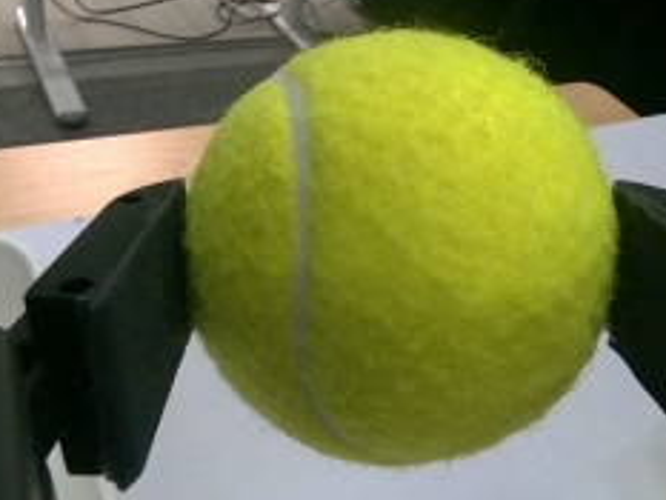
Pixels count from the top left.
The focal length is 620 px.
**Question:** Distance to pixel (553, 47) exceeds distance to pixel (221, 487) by how much?
a) 62.5 cm b) 642.1 cm c) 135.8 cm d) 295.3 cm
**Answer:** c) 135.8 cm

**Question:** Now find how far pixel (607, 161) is from pixel (664, 178).
a) 5.8 cm b) 3.2 cm c) 1.8 cm
**Answer:** a) 5.8 cm

**Question:** For pixel (607, 161) and pixel (307, 44), which is farther from the camera?
a) pixel (607, 161) b) pixel (307, 44)
**Answer:** b) pixel (307, 44)

**Question:** Pixel (115, 7) and pixel (333, 161): which is further from the camera?
a) pixel (115, 7) b) pixel (333, 161)
**Answer:** a) pixel (115, 7)

**Question:** Can you measure pixel (221, 487) to pixel (333, 161)?
a) 43.2 cm b) 85.2 cm c) 21.9 cm d) 168.2 cm
**Answer:** c) 21.9 cm

**Question:** Depth of pixel (664, 178) from the viewer?
a) 25.9 cm b) 265.3 cm c) 122.1 cm d) 56.2 cm
**Answer:** d) 56.2 cm

